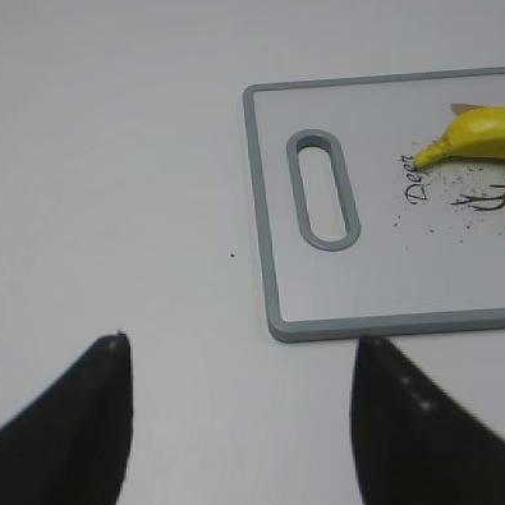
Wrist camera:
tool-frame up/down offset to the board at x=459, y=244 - down by 9 cm
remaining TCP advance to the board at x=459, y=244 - 27 cm
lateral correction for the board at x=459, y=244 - right
